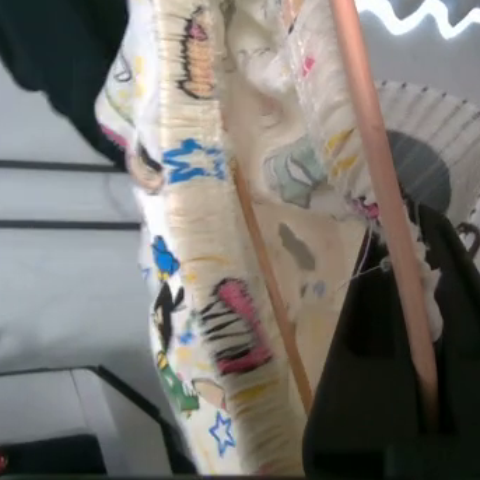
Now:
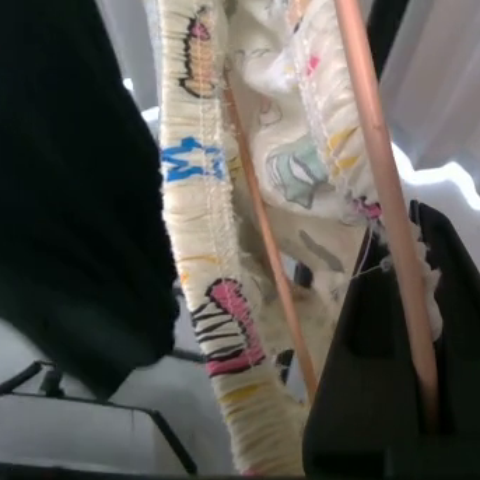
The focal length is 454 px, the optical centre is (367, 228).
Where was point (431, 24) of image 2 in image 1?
out of view
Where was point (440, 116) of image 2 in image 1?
out of view
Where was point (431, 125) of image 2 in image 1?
out of view
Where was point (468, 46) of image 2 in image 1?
out of view
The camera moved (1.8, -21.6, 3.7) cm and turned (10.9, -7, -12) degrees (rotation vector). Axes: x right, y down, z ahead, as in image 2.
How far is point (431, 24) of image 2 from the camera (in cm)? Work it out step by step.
Match in image 1: out of view, so can't triangulate
Depth ≈ 101.6 cm
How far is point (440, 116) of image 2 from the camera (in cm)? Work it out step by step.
Match in image 1: out of view, so can't triangulate
Depth ≈ 124.4 cm
